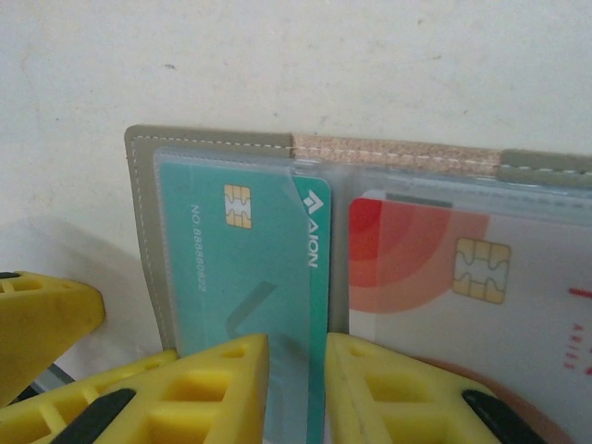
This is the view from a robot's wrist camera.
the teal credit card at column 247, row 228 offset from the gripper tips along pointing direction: 1.9 cm.
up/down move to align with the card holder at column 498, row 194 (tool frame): 4.8 cm up.
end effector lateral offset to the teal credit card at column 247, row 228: 1.4 cm left.
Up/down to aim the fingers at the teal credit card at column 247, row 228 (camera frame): Up.
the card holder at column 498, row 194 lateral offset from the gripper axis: 3.4 cm right.
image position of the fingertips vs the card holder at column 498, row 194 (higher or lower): Lower.
